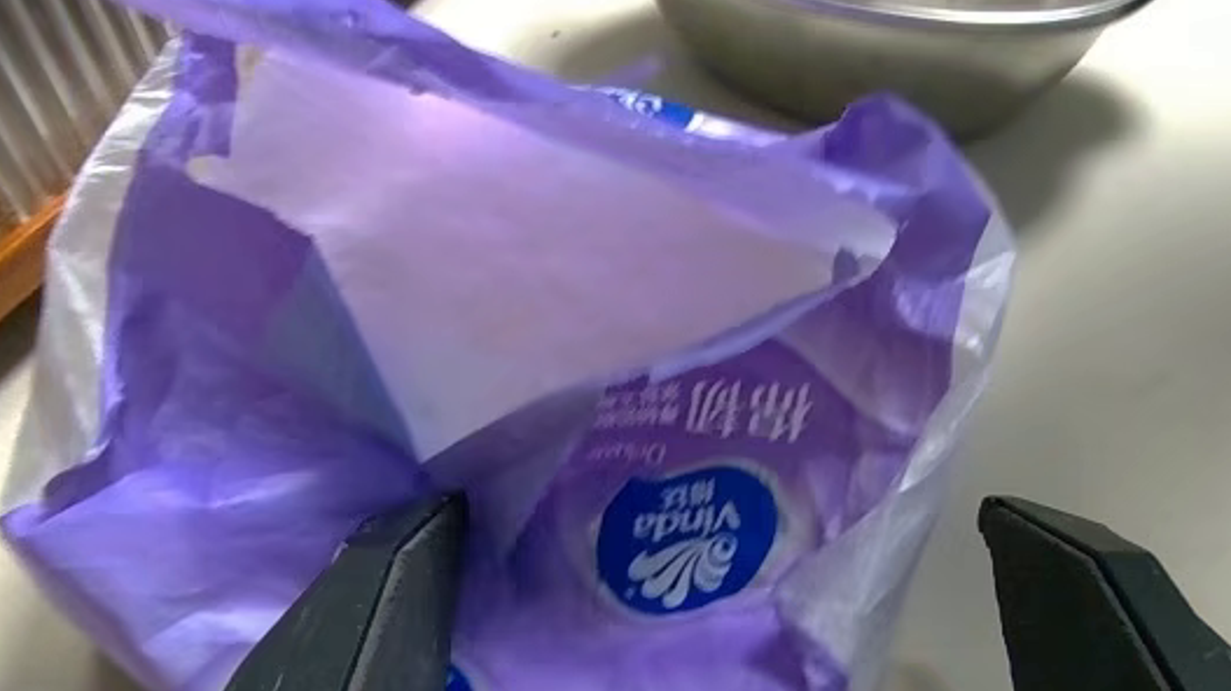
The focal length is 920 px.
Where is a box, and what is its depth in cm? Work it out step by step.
Position in the image: (547, 454)
Edge pixels: (47, 302), (930, 526)
Span in the image = √((930 - 47)² + (526 - 302)²) = 911 px
Physical span ≈ 11.1 cm
Depth = focal length · physical span / span in the image = 920 · 11.1 / 911 = 11.2 cm
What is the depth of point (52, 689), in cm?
12.2
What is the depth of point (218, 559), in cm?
10.3
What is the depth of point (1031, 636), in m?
0.097
